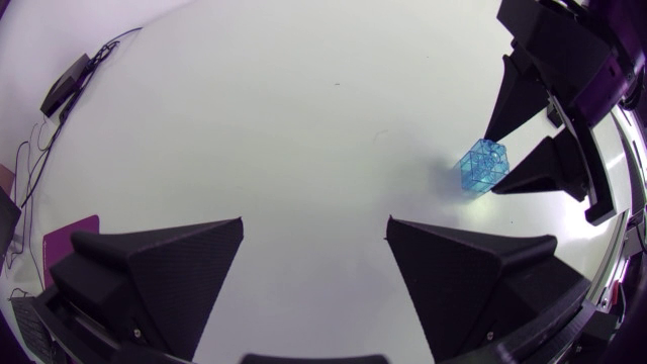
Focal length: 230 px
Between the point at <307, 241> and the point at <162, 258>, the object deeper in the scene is the point at <307, 241>.
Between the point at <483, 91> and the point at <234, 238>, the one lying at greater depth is the point at <483, 91>.
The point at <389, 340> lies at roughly 130 mm from the camera.
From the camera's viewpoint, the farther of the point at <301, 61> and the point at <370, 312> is the point at <301, 61>.
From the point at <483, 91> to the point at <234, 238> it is 327 mm.
